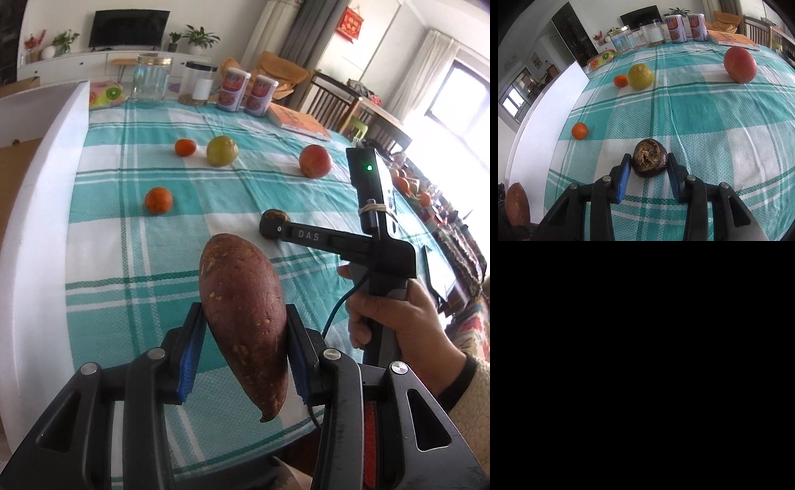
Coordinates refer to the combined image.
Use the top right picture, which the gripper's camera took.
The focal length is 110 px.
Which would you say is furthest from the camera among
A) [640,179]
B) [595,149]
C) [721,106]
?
[595,149]

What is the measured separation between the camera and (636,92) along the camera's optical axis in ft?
0.701

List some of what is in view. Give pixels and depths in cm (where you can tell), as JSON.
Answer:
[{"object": "yellow-green citrus", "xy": [640, 76], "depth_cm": 18.3}, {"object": "dark wrinkled fruit", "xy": [649, 157], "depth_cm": 10.4}, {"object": "glass jar", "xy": [624, 40]}, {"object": "book", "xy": [733, 40]}, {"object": "plastic container", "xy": [653, 34], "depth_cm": 32.6}, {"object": "red apple", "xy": [740, 65]}]

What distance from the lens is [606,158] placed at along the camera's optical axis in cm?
15.0

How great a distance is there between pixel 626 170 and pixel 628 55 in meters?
0.436

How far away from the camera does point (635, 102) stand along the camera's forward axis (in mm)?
195

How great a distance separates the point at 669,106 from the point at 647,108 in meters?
0.033

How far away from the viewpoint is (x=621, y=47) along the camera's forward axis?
37.4cm

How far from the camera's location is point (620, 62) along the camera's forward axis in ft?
1.187

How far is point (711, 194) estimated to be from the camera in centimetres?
6.0

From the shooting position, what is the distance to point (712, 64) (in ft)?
0.661

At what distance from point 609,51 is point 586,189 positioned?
51.3 centimetres

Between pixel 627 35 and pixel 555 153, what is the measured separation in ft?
1.506

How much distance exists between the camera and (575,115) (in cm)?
25.0

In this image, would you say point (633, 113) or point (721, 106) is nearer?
point (721, 106)

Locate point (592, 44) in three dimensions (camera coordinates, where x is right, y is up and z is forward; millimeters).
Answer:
(-1453, 2151, 2107)

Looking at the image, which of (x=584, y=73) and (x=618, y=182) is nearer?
(x=618, y=182)

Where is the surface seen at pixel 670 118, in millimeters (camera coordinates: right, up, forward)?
(30, 12, 154)
